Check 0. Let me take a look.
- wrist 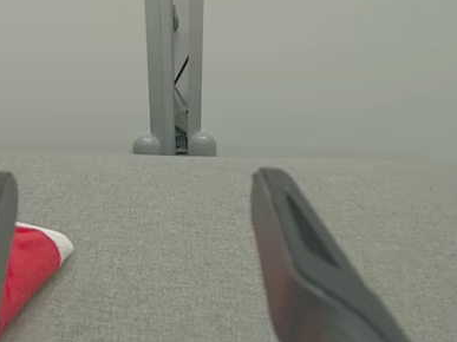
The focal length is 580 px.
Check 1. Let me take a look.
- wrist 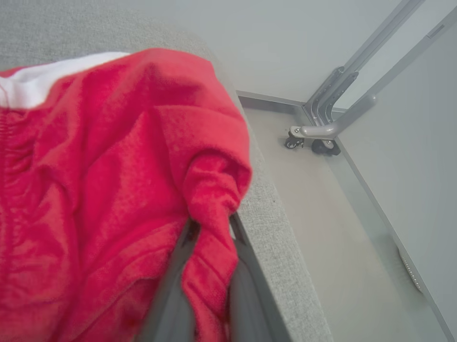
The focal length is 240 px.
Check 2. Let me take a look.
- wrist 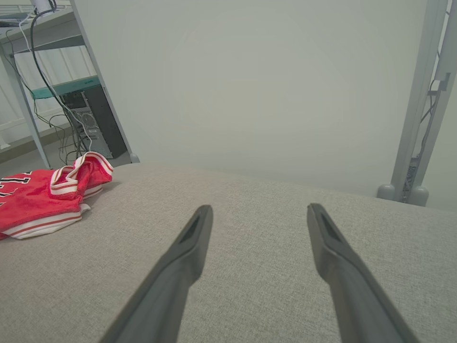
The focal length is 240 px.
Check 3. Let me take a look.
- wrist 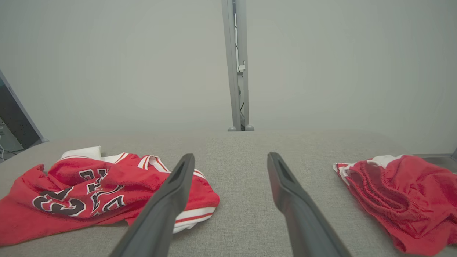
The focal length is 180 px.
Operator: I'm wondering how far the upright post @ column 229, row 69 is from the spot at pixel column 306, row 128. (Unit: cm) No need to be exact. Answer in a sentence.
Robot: The distance of the spot at pixel column 306, row 128 from the upright post @ column 229, row 69 is about 40 centimeters.
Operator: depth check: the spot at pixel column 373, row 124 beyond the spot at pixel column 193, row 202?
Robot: Yes
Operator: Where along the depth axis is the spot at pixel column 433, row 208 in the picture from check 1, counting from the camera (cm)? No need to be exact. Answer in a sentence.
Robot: The estimated depth of the spot at pixel column 433, row 208 in the picture from check 1 from the camera is 56 centimeters.
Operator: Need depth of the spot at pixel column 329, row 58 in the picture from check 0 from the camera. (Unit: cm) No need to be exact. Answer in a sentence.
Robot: The image puts the spot at pixel column 329, row 58 in the picture from check 0 at a depth of 76 centimeters.
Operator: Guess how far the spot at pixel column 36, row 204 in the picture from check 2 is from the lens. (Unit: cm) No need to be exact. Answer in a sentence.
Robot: The distance between the lens and the spot at pixel column 36, row 204 in the picture from check 2 is 39 centimeters.
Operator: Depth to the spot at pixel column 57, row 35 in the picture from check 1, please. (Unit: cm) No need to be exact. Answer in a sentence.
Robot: Along the camera's viewing axis, the spot at pixel column 57, row 35 in the picture from check 1 is 18 centimeters out.
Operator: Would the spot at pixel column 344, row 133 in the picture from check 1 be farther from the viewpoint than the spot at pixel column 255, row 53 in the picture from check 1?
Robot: Yes
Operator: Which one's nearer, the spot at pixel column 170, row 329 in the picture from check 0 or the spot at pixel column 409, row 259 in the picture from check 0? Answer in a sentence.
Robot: Between the spot at pixel column 170, row 329 in the picture from check 0 and the spot at pixel column 409, row 259 in the picture from check 0, the one that comes first in depth is the spot at pixel column 170, row 329 in the picture from check 0.
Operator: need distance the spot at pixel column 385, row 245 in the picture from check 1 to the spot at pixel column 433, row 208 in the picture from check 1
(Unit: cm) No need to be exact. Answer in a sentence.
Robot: The direct distance between the spot at pixel column 385, row 245 in the picture from check 1 and the spot at pixel column 433, row 208 in the picture from check 1 works out to 22 centimeters.
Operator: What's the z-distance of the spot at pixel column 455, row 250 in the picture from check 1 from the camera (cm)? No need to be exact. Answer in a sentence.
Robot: The spot at pixel column 455, row 250 in the picture from check 1 lies at roughly 51 centimeters from the camera.
